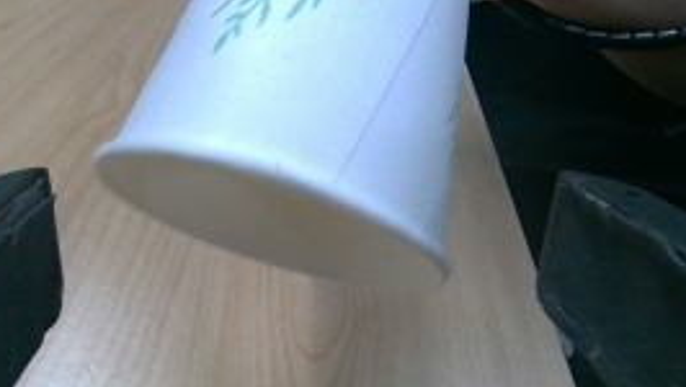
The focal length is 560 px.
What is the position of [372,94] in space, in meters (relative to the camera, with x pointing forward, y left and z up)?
(0.091, -0.004, 0.016)

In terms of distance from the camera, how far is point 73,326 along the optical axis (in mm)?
190

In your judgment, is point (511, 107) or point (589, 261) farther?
point (511, 107)

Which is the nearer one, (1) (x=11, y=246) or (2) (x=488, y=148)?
(1) (x=11, y=246)

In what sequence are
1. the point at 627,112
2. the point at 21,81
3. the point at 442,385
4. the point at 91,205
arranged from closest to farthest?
the point at 442,385 < the point at 91,205 < the point at 21,81 < the point at 627,112

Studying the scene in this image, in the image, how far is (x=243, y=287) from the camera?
0.22 metres

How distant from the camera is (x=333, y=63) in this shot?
0.09 metres

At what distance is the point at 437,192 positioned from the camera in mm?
96

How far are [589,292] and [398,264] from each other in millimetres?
29

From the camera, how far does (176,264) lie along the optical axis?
0.737 feet

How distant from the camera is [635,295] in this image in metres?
0.08

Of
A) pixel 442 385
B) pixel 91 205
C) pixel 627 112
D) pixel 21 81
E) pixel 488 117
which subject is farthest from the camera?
pixel 627 112

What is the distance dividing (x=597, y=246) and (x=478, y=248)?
19.0cm

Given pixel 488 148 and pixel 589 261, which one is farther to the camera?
pixel 488 148

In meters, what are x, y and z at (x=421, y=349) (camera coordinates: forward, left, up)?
(0.219, -0.029, -0.060)

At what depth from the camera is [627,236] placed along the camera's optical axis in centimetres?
8.3

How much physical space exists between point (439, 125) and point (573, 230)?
0.03 m

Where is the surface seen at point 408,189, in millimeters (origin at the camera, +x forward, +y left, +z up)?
(91, -10, 1)

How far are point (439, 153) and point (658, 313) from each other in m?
0.04

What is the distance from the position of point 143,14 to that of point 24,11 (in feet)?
0.28

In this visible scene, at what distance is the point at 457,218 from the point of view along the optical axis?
29.2 centimetres

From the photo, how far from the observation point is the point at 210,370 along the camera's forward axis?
190 millimetres
